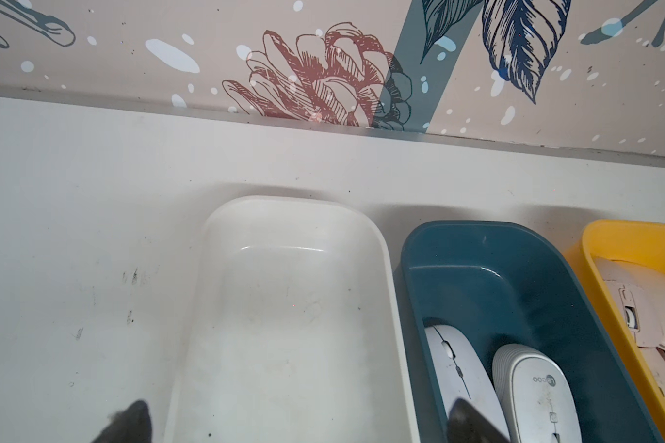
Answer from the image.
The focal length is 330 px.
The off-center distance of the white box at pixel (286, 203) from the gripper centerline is 0.9 cm left.
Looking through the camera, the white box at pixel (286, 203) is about 30.4 cm away.
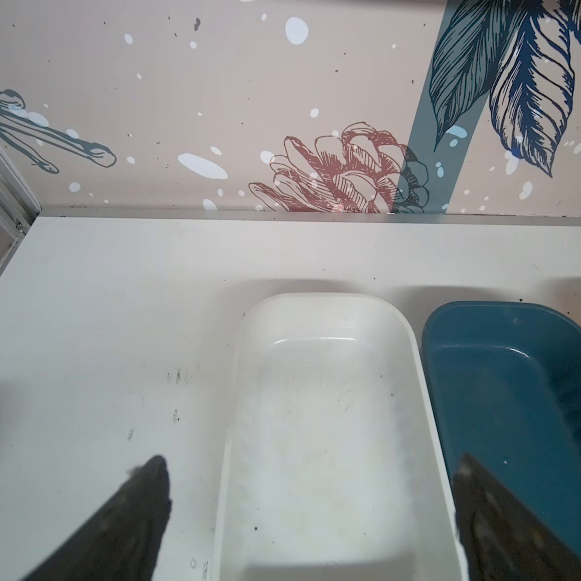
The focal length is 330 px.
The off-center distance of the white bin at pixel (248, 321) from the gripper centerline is 5.5 cm left.
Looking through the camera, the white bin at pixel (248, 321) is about 30.0 cm away.
